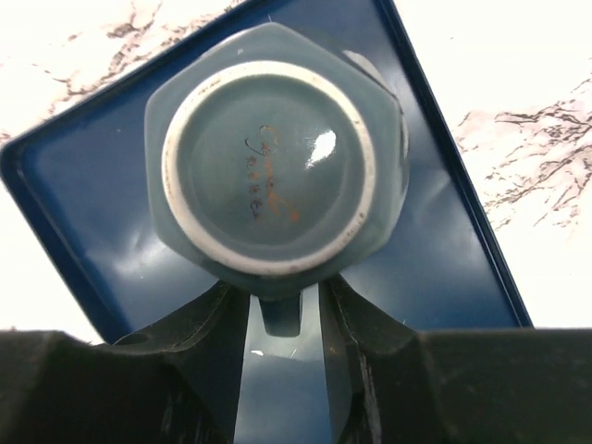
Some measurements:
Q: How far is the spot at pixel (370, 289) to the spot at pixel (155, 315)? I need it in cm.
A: Somewhere around 12.5 cm.
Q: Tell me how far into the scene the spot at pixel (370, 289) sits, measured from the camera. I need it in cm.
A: The spot at pixel (370, 289) sits about 20.2 cm away.
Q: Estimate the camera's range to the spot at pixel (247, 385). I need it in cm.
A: 21.9 cm, roughly.
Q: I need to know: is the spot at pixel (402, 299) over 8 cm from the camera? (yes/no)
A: Yes.
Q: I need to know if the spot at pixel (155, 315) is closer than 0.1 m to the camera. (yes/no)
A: No.
